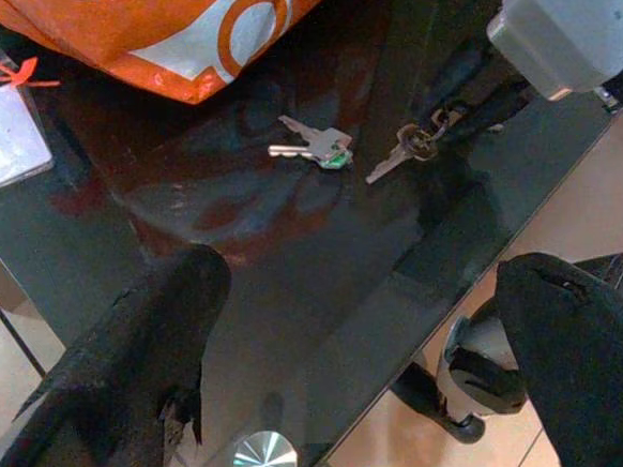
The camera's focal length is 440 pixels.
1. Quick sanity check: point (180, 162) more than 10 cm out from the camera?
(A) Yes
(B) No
(A) Yes
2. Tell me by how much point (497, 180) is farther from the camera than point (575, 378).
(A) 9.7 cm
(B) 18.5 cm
(B) 18.5 cm
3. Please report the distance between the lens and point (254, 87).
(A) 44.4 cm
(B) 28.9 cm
(B) 28.9 cm
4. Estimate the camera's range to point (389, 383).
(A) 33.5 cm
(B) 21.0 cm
(B) 21.0 cm
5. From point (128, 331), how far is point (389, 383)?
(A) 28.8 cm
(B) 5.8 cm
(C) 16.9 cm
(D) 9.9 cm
(C) 16.9 cm
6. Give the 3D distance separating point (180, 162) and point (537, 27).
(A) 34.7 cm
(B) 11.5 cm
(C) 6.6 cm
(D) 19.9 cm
(D) 19.9 cm
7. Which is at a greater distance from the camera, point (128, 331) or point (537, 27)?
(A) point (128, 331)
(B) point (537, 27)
(B) point (537, 27)
